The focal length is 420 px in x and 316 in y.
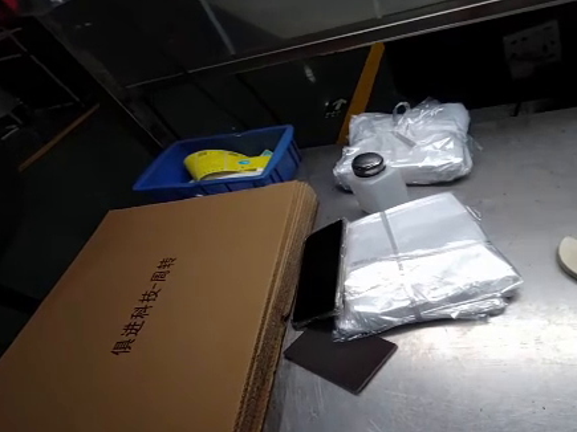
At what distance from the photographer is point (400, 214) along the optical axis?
0.50 meters

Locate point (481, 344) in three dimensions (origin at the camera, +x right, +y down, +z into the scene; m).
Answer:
(0.181, 0.158, 0.352)

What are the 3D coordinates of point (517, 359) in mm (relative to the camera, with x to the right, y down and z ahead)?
(203, 167, 326)

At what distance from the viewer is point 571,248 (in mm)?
388

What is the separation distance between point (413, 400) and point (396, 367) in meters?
0.04

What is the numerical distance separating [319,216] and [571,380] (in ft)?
1.31

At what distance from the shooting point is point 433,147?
564 millimetres

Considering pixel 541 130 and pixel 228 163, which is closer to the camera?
pixel 541 130

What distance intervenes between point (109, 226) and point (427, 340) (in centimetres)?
52.4

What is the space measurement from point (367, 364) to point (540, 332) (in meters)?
0.17

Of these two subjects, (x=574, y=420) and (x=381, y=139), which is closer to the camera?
(x=574, y=420)

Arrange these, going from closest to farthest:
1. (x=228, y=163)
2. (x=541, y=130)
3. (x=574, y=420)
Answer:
(x=574, y=420) → (x=541, y=130) → (x=228, y=163)

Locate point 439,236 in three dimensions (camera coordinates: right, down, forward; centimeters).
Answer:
(16.7, 2.9, 44.5)

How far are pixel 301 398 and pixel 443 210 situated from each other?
31.5cm

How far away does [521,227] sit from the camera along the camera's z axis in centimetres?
45.2

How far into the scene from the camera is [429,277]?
1.327ft

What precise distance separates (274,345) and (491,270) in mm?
245

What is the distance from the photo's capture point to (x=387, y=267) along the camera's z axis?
43.5 centimetres

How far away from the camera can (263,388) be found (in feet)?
1.27

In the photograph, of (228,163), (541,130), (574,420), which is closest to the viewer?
(574,420)

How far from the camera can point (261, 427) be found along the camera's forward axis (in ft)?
1.20

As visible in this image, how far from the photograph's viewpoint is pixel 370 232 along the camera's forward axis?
49.2 cm
